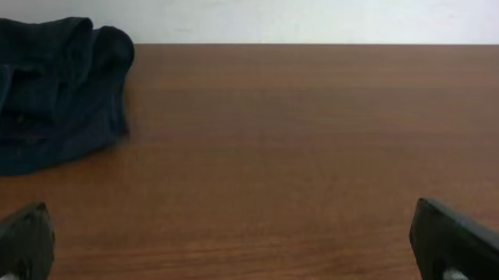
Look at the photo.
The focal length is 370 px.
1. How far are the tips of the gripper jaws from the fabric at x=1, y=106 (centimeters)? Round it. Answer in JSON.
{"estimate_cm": 33}
